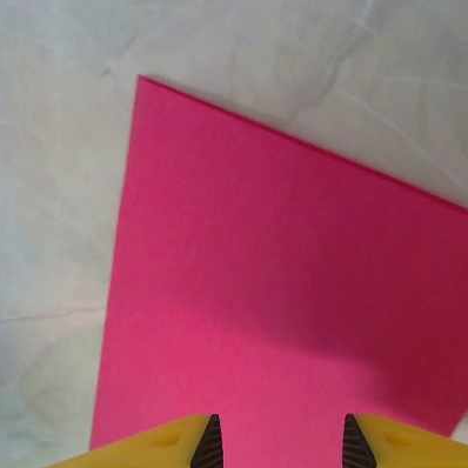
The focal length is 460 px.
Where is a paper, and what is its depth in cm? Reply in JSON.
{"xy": [294, 291], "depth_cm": 10.5}
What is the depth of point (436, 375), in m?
0.097
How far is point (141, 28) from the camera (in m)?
0.101
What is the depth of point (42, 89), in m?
0.119
